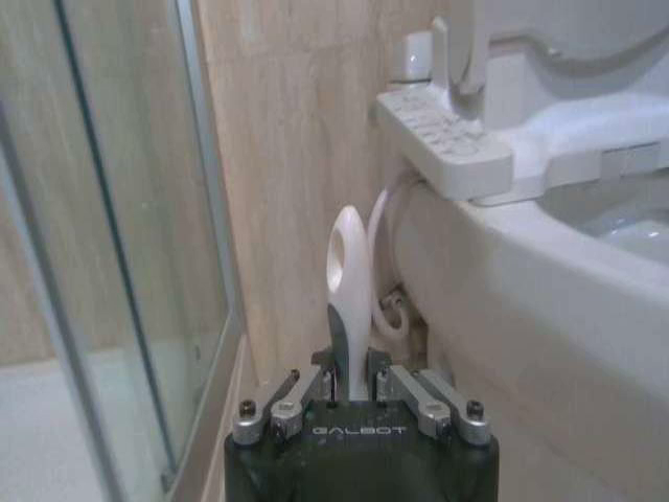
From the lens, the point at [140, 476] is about 41.0 centimeters away.
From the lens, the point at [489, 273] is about 39.0 centimeters away.
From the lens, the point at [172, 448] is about 47.0 centimeters away.
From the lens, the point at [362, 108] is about 74.6 centimeters away.
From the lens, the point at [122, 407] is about 38.7 centimeters away.
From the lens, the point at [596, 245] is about 30.6 centimeters away.
